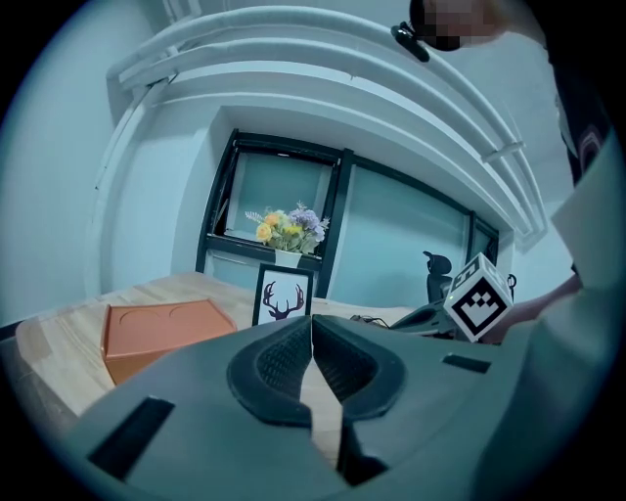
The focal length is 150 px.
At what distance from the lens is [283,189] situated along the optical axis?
44.23 inches

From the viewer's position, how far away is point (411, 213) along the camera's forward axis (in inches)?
46.26

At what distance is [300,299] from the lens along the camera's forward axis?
1.296 feet

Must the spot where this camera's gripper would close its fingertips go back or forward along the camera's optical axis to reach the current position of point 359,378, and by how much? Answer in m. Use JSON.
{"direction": "back", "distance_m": 0.049}

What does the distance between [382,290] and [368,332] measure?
1280 mm

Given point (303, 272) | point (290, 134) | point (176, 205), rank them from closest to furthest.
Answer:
point (303, 272)
point (176, 205)
point (290, 134)

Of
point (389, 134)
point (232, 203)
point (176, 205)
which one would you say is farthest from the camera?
point (232, 203)

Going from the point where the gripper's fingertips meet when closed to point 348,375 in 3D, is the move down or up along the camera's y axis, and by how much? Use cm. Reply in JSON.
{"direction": "down", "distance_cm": 2.1}

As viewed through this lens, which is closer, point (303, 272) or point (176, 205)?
point (303, 272)

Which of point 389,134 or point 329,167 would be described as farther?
point 329,167

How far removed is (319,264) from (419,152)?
1.096 m

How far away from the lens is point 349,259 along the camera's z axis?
1.138 meters

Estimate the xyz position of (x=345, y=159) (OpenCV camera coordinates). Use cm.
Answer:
(26.0, -67.0, 101.1)

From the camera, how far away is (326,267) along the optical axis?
3.316 feet

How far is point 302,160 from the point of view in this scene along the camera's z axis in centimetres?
104.1

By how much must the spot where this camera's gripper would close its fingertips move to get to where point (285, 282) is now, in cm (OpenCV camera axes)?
(-8.0, 4.3, 28.1)

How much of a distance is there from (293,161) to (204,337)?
49.13 inches

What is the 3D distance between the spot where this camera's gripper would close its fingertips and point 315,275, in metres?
0.966

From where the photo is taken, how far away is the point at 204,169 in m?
0.771

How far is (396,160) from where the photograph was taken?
0.972 m

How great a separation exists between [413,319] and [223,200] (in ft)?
4.222

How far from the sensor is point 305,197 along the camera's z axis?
114.8cm

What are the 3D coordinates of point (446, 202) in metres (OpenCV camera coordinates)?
(1.405, -0.468, 1.184)

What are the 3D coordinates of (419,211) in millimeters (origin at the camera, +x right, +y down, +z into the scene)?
(1006, -328, 1184)

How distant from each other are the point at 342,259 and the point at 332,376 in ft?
3.532

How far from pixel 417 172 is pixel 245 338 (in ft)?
4.901

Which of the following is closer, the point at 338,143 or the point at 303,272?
the point at 303,272
